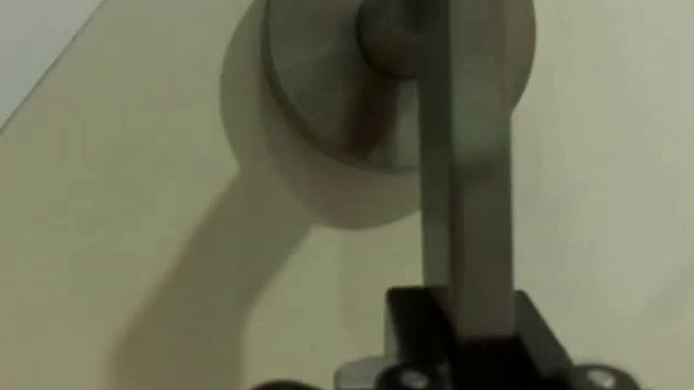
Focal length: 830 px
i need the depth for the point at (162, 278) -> 31.9 centimetres
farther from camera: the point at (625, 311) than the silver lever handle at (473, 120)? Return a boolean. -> true
